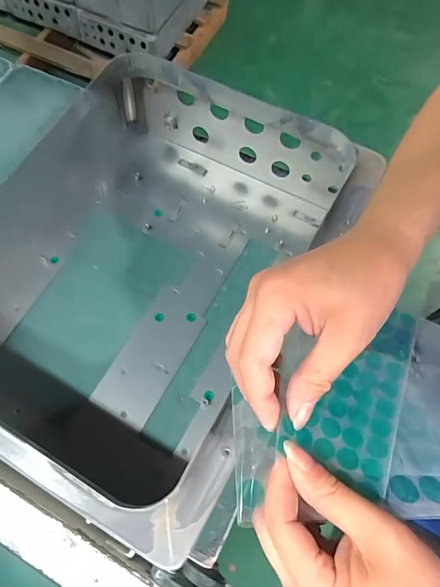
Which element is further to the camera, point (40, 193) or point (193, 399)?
point (40, 193)

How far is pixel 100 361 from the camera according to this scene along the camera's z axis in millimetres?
436

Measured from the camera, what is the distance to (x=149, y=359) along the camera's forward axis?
17.29 inches

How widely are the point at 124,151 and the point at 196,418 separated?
1.257 feet

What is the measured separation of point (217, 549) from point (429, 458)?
248 millimetres

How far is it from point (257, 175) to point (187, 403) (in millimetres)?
325

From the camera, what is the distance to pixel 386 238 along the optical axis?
209 mm

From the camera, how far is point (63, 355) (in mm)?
435

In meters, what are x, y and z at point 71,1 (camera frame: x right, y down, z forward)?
(-0.550, -1.048, 1.454)

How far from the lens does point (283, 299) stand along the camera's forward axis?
0.626ft

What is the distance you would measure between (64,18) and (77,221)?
57.15 inches

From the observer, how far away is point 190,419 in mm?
413

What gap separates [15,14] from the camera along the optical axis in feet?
5.34

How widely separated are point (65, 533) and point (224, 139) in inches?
20.11

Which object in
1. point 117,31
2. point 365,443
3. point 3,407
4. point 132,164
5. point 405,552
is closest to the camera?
point 405,552

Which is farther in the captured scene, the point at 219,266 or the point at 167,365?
the point at 219,266

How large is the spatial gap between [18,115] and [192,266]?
0.38m

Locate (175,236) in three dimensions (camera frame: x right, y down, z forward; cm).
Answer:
(-6.2, -7.4, 51.7)

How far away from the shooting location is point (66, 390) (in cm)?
41.4

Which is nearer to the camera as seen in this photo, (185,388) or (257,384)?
(257,384)

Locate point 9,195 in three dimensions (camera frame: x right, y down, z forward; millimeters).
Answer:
(-254, -116, 444)

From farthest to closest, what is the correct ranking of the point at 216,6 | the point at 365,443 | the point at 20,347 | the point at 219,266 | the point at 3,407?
the point at 216,6 > the point at 219,266 > the point at 20,347 > the point at 3,407 > the point at 365,443

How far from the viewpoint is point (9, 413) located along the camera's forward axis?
38.7 centimetres
